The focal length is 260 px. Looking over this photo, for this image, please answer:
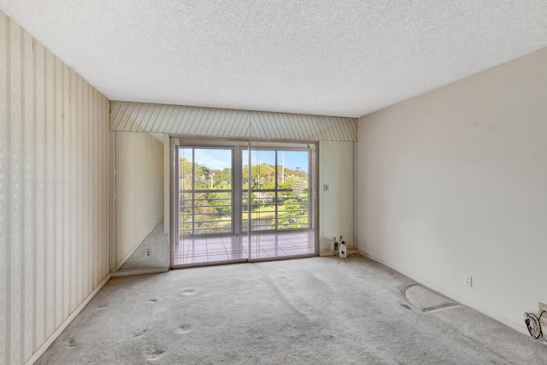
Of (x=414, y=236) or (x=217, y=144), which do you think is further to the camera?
(x=217, y=144)

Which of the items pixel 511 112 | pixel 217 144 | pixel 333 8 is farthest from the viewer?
pixel 217 144

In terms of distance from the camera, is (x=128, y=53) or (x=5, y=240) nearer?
(x=5, y=240)

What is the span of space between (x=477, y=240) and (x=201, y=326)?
9.52ft

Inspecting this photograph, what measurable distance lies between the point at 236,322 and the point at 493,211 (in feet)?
8.96

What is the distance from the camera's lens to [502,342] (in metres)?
2.19

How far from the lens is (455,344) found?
217 cm

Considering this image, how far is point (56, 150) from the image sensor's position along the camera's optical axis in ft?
7.45

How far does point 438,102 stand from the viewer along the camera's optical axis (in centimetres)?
312

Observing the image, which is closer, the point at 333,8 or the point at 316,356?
the point at 333,8

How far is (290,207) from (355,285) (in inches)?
68.0

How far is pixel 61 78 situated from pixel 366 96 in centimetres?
336

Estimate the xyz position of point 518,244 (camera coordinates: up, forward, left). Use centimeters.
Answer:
(-55, 233, -220)

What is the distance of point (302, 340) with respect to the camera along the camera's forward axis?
7.29ft

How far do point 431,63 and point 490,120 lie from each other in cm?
84

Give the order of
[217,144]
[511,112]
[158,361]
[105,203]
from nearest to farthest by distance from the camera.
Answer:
[158,361]
[511,112]
[105,203]
[217,144]

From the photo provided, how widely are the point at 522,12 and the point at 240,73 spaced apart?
2.21m

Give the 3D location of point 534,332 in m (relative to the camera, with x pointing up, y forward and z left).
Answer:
(-1.26, 2.19, -2.20)

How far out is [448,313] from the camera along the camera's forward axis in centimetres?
265

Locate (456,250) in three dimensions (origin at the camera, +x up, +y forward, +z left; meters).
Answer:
(-0.76, 2.92, -2.06)

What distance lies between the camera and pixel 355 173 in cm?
478

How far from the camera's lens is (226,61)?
2.42 meters

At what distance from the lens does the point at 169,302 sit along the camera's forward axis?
9.58 feet
